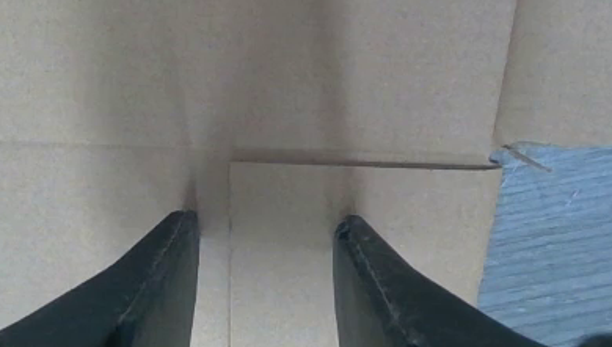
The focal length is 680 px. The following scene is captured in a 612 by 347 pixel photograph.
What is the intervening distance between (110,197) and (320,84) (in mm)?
53

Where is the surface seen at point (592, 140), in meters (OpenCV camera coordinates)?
(0.060, -0.007, 0.146)

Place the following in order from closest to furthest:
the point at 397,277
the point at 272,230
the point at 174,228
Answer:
the point at 397,277, the point at 174,228, the point at 272,230

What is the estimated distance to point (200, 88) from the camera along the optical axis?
0.456 ft

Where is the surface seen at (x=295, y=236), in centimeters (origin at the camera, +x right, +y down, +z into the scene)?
(-0.3, 1.4, 15.5)

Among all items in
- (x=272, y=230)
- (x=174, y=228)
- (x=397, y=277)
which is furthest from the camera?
(x=272, y=230)

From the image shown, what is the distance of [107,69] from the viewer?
0.448 ft

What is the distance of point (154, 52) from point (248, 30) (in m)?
0.020

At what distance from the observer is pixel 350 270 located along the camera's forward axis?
11.4 cm

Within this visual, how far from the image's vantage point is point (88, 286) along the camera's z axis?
0.100 metres

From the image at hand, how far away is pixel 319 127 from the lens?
0.471 feet

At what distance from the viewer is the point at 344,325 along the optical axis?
127mm

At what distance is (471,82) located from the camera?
139mm

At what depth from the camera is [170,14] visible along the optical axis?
0.132m

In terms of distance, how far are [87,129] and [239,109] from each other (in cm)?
3.3

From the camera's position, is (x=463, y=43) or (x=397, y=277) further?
(x=463, y=43)

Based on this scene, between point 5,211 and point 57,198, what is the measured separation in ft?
0.042

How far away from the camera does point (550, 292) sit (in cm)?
16.4

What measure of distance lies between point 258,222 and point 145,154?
2.9 centimetres

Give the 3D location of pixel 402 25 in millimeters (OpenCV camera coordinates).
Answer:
(19, -29, 134)

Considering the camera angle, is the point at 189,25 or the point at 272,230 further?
the point at 272,230

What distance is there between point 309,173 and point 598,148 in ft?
0.202
